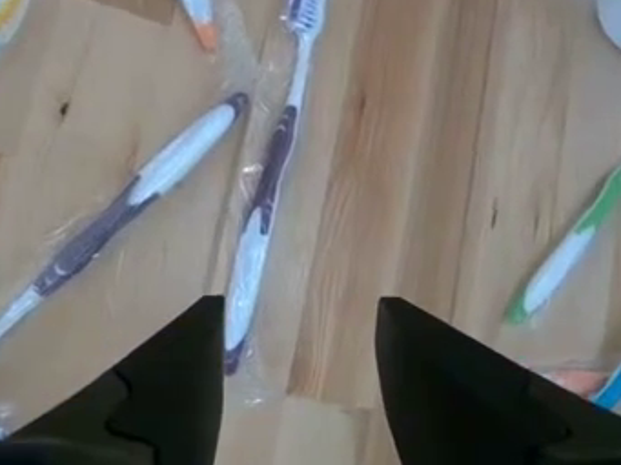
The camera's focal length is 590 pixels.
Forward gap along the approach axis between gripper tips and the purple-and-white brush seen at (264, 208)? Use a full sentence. Along where the gripper points, the separation between its tips and the purple-and-white brush seen at (264, 208) is 15.0 cm.
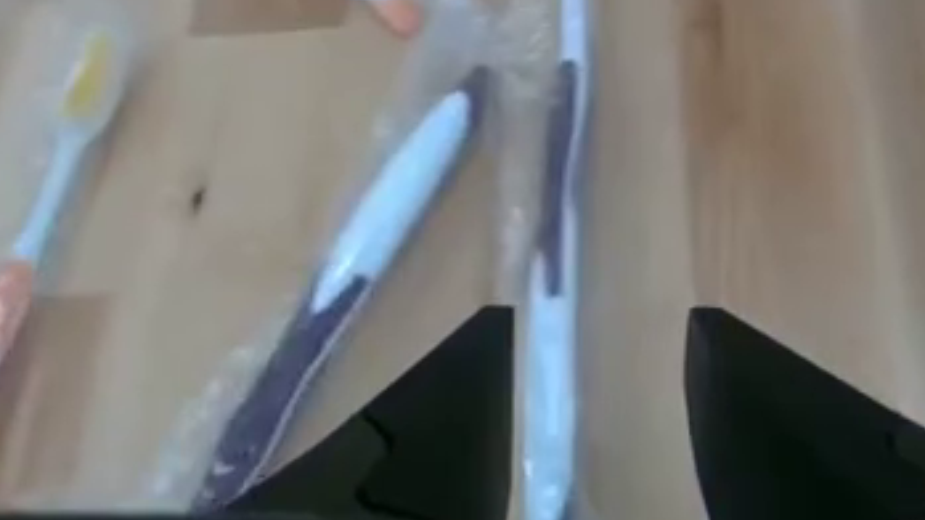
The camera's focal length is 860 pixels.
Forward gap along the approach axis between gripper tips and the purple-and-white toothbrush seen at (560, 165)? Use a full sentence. Along where the gripper points, the separation between its tips and the purple-and-white toothbrush seen at (560, 165) is 9.5 cm.
